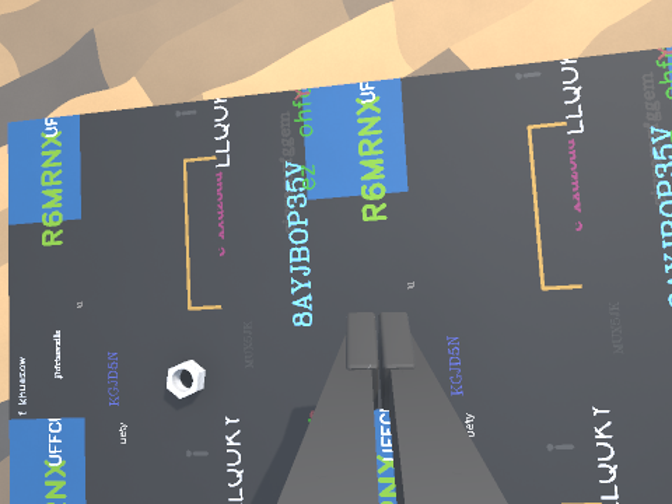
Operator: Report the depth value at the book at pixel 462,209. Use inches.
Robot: It's 5.5 inches away.
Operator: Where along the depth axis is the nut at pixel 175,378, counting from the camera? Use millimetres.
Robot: The camera is 152 millimetres from the nut at pixel 175,378.
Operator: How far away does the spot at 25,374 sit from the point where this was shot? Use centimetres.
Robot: Maybe 16.5 centimetres.
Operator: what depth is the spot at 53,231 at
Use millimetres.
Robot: About 167 millimetres.
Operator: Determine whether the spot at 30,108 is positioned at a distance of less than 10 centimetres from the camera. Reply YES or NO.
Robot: NO
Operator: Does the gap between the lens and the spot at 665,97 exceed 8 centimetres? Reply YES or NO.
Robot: YES
